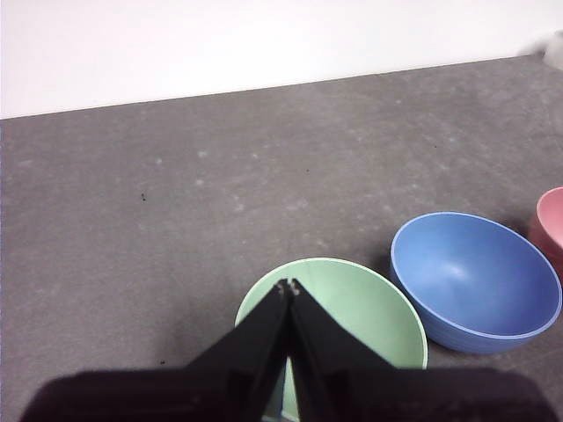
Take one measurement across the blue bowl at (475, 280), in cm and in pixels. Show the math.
Actual size ≈ 14.8 cm
Opposite edges: (435, 212), (517, 346)
Size in pixels = √((517 - 435)² + (346 - 212)²) = 157 px
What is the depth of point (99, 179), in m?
0.575
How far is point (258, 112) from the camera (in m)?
0.735
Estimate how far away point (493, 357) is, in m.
0.386
